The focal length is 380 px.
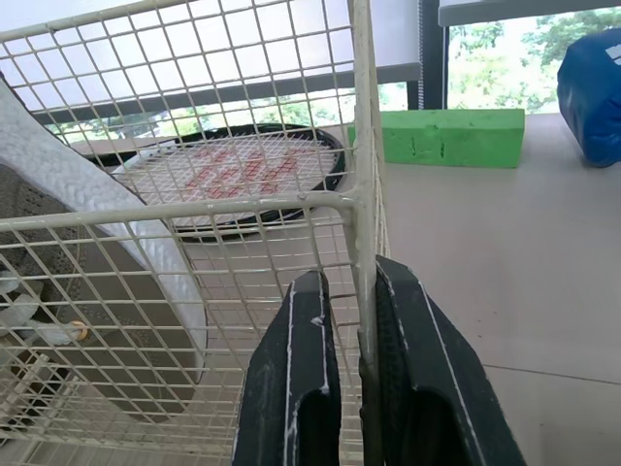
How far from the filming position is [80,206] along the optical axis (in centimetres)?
13.0

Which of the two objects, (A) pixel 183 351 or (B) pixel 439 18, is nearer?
(A) pixel 183 351

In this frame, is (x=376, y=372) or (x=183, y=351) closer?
(x=376, y=372)

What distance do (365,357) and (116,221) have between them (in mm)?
63

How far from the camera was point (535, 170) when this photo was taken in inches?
14.91

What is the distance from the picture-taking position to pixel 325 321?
0.225 ft

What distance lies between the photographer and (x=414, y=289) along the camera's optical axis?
0.075 m

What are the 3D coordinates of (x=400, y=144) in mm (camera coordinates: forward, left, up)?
(416, -100, 99)

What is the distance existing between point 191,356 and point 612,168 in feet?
1.355

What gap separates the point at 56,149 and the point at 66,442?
0.185 meters

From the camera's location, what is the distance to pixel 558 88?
0.371m

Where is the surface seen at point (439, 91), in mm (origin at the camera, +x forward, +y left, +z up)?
(616, -212, 232)

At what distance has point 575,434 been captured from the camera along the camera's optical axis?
0.624 feet

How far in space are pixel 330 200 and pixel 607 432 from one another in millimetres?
213

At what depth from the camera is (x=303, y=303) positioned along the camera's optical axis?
0.073 m

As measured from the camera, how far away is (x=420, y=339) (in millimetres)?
64

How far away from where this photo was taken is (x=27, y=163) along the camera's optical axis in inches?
4.97

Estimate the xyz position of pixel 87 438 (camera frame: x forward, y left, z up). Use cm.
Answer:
(22.5, 13.2, -12.2)

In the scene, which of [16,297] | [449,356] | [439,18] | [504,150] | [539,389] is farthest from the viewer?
[439,18]

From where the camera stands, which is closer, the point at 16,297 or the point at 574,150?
the point at 16,297

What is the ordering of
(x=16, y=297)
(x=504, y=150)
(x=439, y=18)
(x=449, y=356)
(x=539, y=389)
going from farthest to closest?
(x=439, y=18), (x=504, y=150), (x=539, y=389), (x=16, y=297), (x=449, y=356)

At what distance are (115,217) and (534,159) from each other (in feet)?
1.382

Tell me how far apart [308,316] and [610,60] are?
15.24 inches
